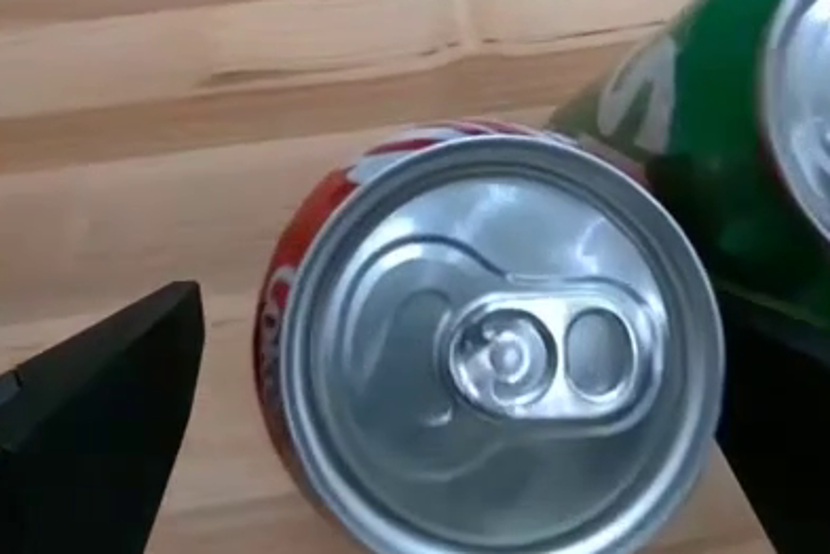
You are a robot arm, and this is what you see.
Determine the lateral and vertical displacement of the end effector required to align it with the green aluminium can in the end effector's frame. 4.5 cm right, then 3.4 cm up
